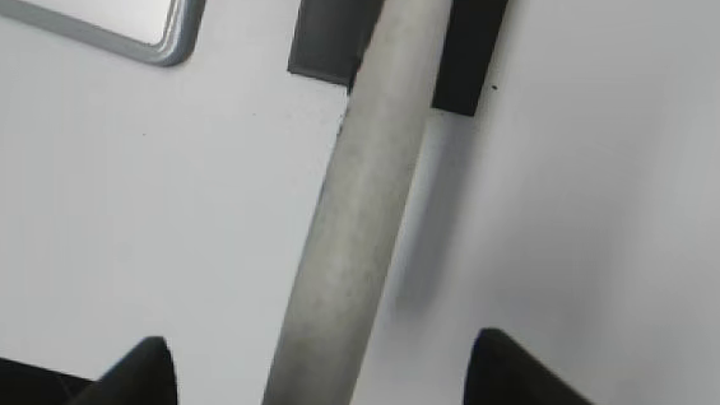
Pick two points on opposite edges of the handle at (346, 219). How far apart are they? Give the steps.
True size ≈ 1.7 cm
Endpoints: (315, 211), (397, 234)
Apparent size = sqrt((397 - 315)^2 + (234 - 211)^2) = 85 px
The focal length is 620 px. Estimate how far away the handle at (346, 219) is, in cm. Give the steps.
Depth = focal length * true size / apparent size = 620 * 1.7 / 85 = 12.4 cm
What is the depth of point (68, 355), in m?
0.30
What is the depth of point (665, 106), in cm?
25.2
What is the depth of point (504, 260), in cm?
27.4
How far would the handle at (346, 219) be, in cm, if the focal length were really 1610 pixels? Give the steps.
Depth = focal length * true size / apparent size = 1610 * 1.7 / 85 = 32.2 cm
